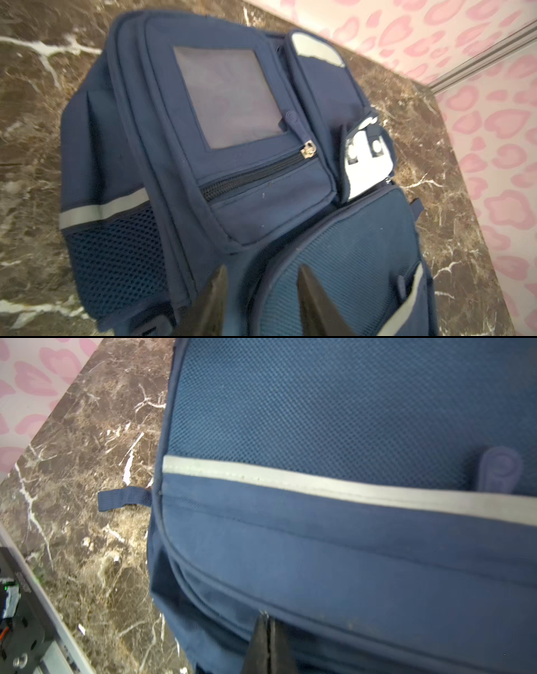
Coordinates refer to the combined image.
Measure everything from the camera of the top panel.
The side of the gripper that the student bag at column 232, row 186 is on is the left.
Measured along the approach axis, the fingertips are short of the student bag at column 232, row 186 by 5cm.
